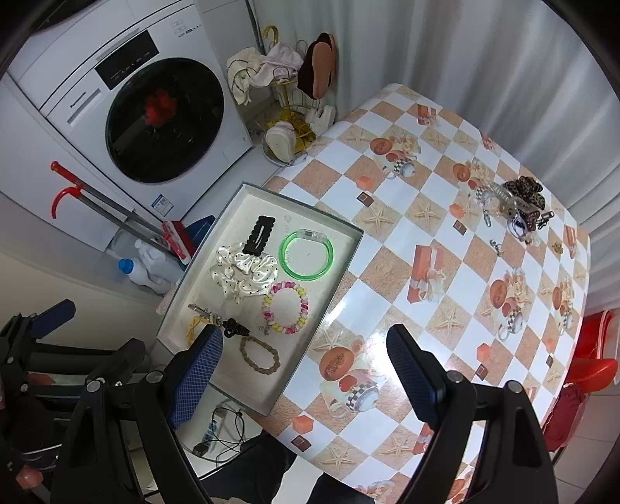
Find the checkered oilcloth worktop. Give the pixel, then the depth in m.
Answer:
[457, 216], 0.356 m

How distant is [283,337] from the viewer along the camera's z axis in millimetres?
325

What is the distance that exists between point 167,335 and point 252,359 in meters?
0.15

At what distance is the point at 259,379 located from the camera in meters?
0.31

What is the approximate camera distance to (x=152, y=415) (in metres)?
0.05

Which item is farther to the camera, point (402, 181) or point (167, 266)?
point (167, 266)

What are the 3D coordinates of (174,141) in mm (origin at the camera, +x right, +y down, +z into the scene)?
(-490, -467, 720)

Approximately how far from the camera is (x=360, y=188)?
1.264ft

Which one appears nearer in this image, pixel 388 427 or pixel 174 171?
pixel 388 427

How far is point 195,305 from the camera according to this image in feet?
1.14

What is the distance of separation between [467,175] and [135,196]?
41.90 inches

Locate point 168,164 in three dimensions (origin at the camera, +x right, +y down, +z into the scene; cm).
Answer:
(-53.2, -39.4, 76.9)

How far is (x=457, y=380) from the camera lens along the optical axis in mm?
68

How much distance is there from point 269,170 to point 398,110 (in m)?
0.79

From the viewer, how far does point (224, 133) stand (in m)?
0.91

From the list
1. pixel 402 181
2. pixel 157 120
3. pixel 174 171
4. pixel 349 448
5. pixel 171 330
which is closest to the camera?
pixel 349 448

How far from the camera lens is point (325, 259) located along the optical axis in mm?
351

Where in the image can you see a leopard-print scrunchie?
(525, 192)

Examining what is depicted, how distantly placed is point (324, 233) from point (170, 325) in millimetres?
292
